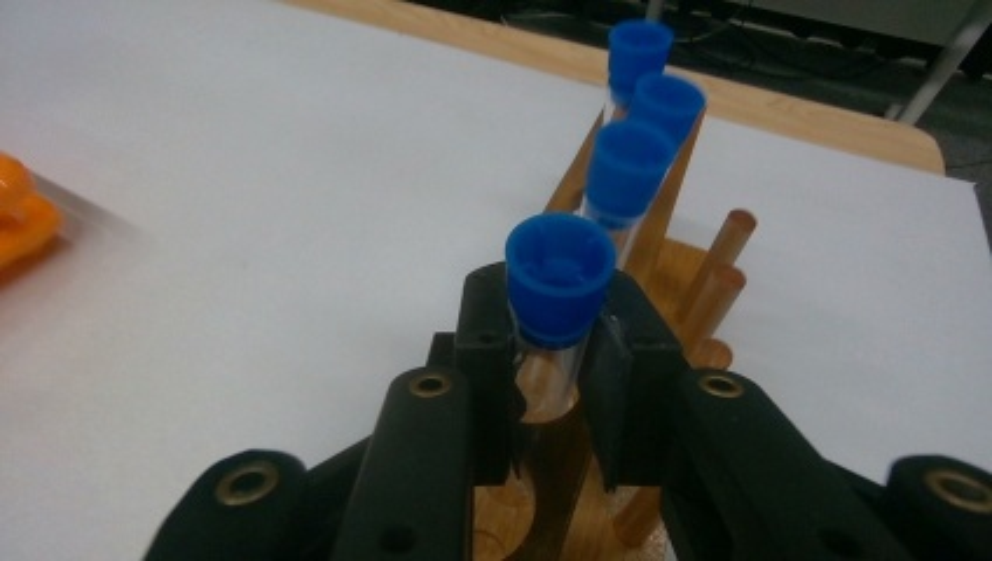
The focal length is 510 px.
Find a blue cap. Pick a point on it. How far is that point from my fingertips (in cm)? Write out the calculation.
Where the fingertips would meet: at (535, 309), depth ≈ 11.2 cm
Blue cap: at (642, 38), depth ≈ 13.5 cm
Ahead = object depth - fingertip depth = 13.5 - 11.2 = 2.3 cm
Right of the fingertips ≈ 3.0 cm
Down from the fingertips ≈ -7.1 cm
Total distance = sqrt(ahead^2 + right^2 + down^2) = sqrt(2.3^2 + 3.0^2 + (-7.1)^2) = 8.0 cm
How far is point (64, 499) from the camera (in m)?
0.174
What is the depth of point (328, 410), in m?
0.197
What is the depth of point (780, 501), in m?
0.050
